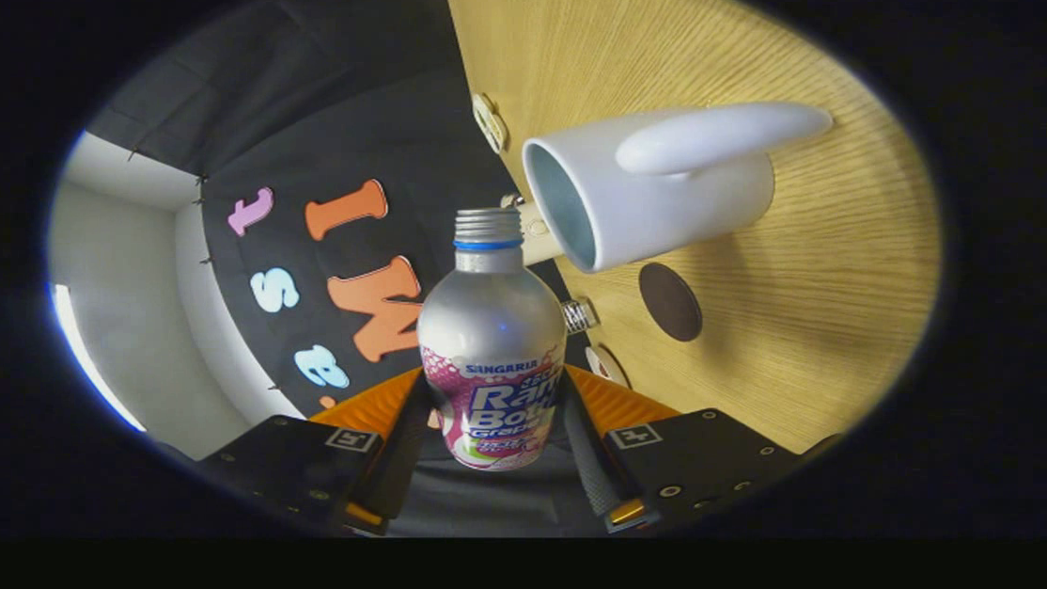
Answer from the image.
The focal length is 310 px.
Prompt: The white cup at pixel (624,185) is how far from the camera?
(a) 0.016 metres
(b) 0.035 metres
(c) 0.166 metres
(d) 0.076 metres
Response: (d) 0.076 metres

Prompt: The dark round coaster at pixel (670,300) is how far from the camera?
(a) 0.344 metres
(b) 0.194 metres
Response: (b) 0.194 metres

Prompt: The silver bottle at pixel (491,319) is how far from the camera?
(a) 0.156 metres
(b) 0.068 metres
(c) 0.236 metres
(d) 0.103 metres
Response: (d) 0.103 metres

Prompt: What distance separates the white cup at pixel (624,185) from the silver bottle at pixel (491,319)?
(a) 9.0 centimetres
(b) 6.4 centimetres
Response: (b) 6.4 centimetres

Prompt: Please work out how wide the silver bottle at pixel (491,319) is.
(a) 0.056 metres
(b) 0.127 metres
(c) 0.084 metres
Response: (a) 0.056 metres

